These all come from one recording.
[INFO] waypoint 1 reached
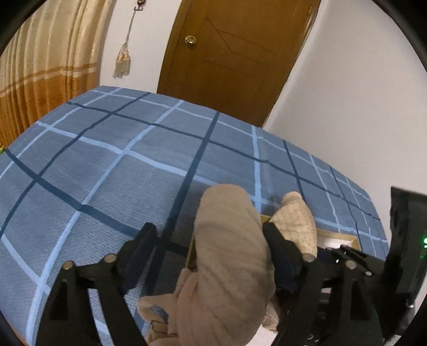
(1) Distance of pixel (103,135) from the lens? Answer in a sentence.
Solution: In camera coordinates, pixel (103,135) has a depth of 0.227 m.
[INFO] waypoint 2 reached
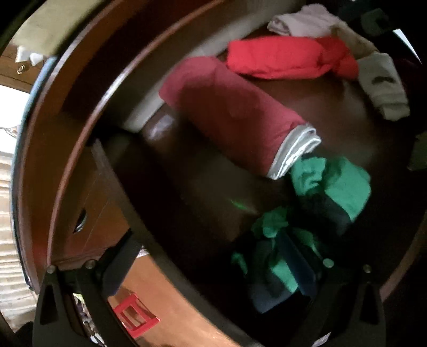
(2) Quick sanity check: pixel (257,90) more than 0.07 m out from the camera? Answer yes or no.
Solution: Yes
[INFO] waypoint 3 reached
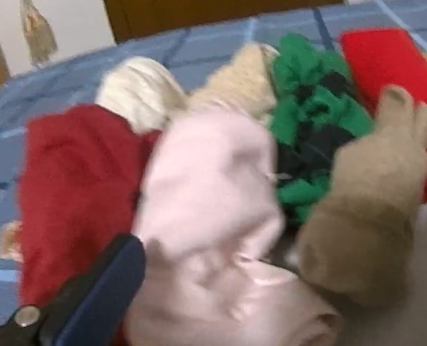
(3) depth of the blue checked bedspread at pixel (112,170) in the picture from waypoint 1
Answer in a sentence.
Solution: The range from the camera to the blue checked bedspread at pixel (112,170) in the picture from waypoint 1 is 0.188 m.
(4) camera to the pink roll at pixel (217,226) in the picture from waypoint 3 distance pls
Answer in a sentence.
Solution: Looking through the camera, the pink roll at pixel (217,226) in the picture from waypoint 3 is about 0.135 m away.
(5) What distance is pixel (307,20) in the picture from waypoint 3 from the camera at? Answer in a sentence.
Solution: From where the picture was taken, pixel (307,20) in the picture from waypoint 3 is about 0.491 m away.
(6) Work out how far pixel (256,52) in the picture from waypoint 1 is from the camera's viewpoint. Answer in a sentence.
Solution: The depth at pixel (256,52) in the picture from waypoint 1 is 0.828 m.
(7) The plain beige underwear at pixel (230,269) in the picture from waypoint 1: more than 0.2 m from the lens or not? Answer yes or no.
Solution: No
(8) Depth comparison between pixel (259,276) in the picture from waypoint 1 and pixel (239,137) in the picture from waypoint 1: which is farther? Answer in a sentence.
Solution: Of pixel (259,276) in the picture from waypoint 1 and pixel (239,137) in the picture from waypoint 1, the one farther from the camera is pixel (239,137) in the picture from waypoint 1.
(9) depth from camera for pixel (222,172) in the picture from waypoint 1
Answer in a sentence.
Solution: Pixel (222,172) in the picture from waypoint 1 is at a depth of 0.249 m.
